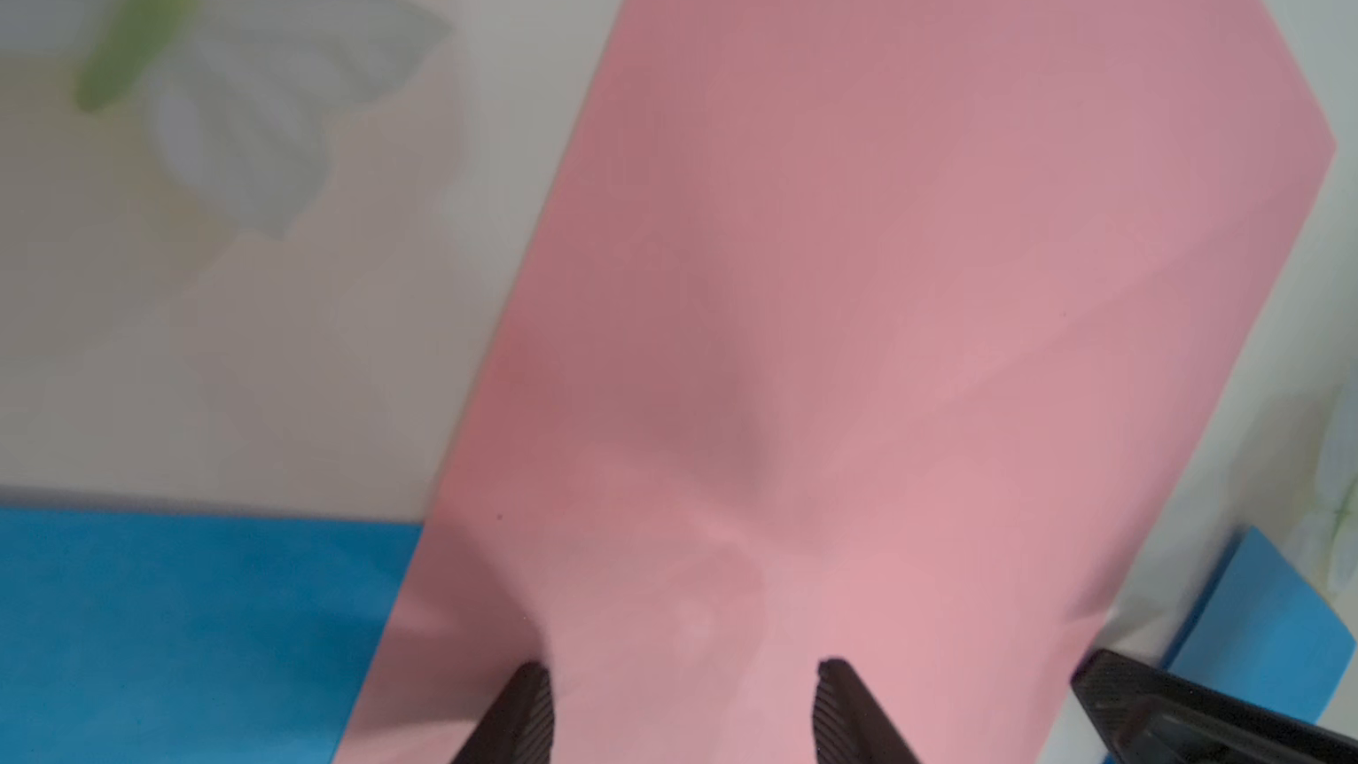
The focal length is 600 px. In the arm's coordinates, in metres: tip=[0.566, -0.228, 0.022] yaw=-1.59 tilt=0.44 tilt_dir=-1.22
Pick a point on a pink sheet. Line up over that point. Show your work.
Pink sheet: at (941, 171)
Going straight down, the gripper lands at: (662, 639)
Error right in the image ≈ 0.055 m
Error up in the image ≈ 0.074 m
Image right, in the arm's axes = (cos(yaw), sin(yaw)) = (cos(-1.59), sin(-1.59)) = (-0.019, -1.000)
Image up, in the arm's axes = (-sin(yaw), cos(yaw)) = (1.000, -0.019)
Move = error right * image right + error up * image up = 0.055 * (-0.019, -1.000) + 0.074 * (1.000, -0.019) = (0.073, -0.056) m
Goal = tip + move = (0.566, -0.228) + (0.073, -0.056) = (0.639, -0.284) m
Distance to move = sqrt(0.073^2 + (-0.056)^2) = 0.092 m
Lined up before moving (within 0.02 m)? 0.092 >= 0.02, so no
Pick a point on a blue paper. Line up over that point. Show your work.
Blue paper: at (114, 670)
Going straight down, the gripper lands at: (662, 639)
Error right in the image ≈ -0.070 m
Error up in the image ≈ 0.023 m, ignoring height (the point only appears below the landing spot because of the viewpoint)
Image right, in the arm's axes = (cos(yaw), sin(yaw)) = (cos(-1.59), sin(-1.59)) = (-0.019, -1.000)
Image up, in the arm's axes = (-sin(yaw), cos(yaw)) = (1.000, -0.019)
Move = error right * image right + error up * image up = -0.070 * (-0.019, -1.000) + 0.023 * (1.000, -0.019) = (0.024, 0.070) m
Goal = tip + move = (0.566, -0.228) + (0.024, 0.070) = (0.590, -0.158) m
Distance to move = sqrt(0.024^2 + 0.070^2) = 0.074 m
Lined up before moving (within 0.02 m)? 0.074 >= 0.02, so no
